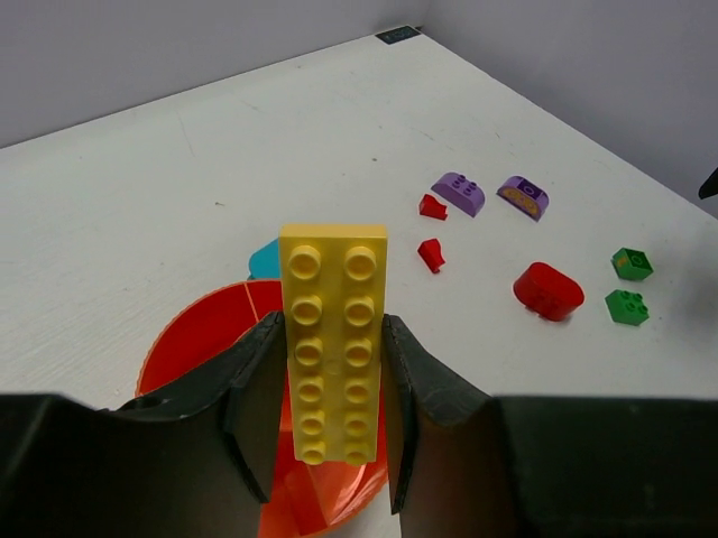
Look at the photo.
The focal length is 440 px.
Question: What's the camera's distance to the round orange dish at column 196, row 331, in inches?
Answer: About 10.9 in from the camera.

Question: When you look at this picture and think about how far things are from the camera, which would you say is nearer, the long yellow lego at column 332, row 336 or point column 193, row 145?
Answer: The long yellow lego at column 332, row 336, I think.

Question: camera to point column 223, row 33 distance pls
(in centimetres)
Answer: It's 52.1 cm away.

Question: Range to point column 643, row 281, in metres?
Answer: 0.540 m from the camera.

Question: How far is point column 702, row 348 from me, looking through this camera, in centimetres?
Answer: Estimated at 49.5 cm.

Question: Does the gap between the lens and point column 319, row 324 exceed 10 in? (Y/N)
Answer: N.

